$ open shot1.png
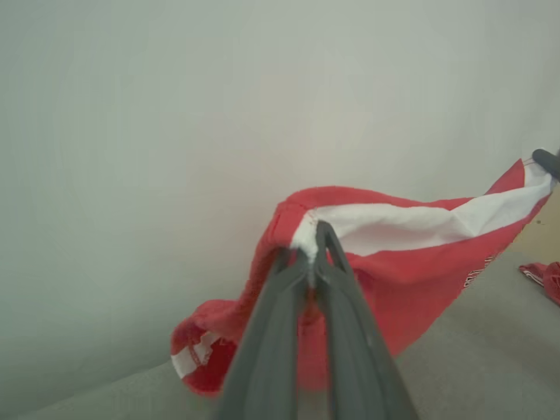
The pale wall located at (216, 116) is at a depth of 10.1 inches.
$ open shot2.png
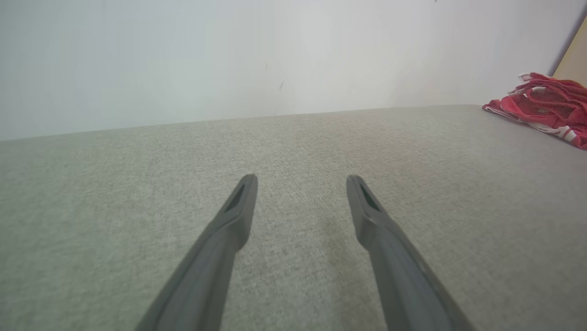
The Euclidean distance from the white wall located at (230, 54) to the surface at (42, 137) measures 11.0 inches.
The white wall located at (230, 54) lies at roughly 15.2 inches from the camera.
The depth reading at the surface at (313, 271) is 3.7 inches.
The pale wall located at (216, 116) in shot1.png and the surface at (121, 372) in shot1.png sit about 11.9 inches from each other.
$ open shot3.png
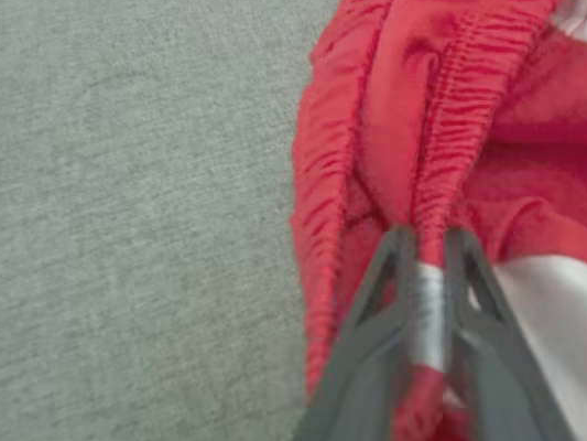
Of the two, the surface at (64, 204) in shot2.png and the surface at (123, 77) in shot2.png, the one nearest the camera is the surface at (64, 204) in shot2.png.
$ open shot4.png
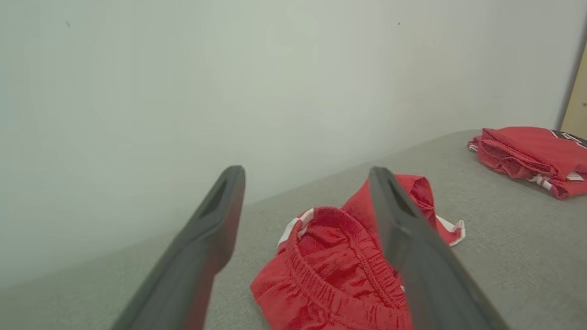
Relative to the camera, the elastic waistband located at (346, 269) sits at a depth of 9.1 inches.
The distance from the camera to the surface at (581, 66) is 39.6 inches.
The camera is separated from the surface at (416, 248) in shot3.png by 3.6 inches.
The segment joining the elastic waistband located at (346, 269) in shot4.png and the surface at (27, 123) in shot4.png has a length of 17.1 inches.
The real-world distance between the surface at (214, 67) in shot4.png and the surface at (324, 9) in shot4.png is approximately 8.6 inches.
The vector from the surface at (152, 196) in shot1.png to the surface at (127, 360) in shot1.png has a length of 7.8 inches.
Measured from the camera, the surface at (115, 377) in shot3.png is 4.4 inches away.
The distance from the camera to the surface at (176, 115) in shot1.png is 9.4 inches.
